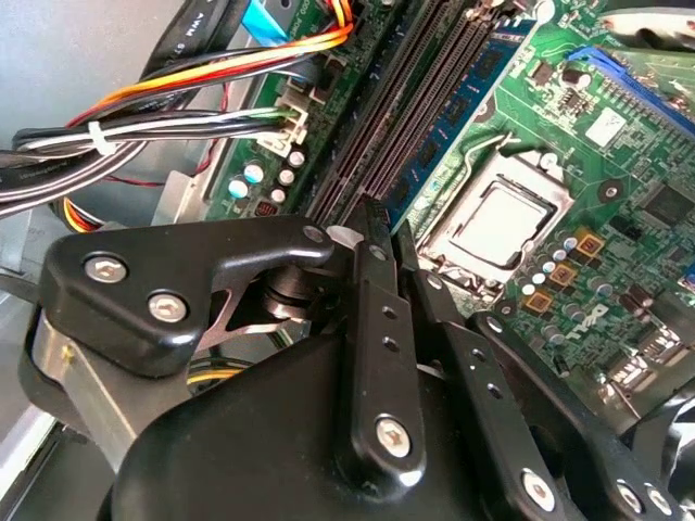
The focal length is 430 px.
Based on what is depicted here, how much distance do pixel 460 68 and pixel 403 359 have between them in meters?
0.120

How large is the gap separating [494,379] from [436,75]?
0.117 m

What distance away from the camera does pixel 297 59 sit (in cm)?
12.3

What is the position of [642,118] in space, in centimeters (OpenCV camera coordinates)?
(12.4, -5.8, 17.8)

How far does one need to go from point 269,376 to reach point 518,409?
49 millimetres

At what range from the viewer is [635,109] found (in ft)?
0.576

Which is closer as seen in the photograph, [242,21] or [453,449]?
[453,449]

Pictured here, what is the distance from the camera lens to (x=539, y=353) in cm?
24.2

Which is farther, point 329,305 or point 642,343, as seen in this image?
point 642,343

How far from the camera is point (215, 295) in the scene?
0.318 ft

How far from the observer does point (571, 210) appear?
19.8cm

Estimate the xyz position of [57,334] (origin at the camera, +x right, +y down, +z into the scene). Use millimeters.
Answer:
(-48, 13, 71)

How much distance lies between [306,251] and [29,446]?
133 millimetres

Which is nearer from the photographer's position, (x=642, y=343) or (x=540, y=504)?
(x=540, y=504)

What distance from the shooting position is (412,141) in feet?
0.560

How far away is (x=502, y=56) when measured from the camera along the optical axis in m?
0.142

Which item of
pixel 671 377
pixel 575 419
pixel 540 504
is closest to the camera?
pixel 540 504

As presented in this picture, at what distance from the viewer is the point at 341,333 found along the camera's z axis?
0.315 feet

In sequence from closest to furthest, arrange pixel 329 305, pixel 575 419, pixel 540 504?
pixel 540 504 → pixel 575 419 → pixel 329 305

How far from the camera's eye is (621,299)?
224mm

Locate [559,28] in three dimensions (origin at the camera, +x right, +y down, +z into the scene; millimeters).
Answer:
(80, -86, 160)

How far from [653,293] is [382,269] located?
18.3cm

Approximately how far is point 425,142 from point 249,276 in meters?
0.096
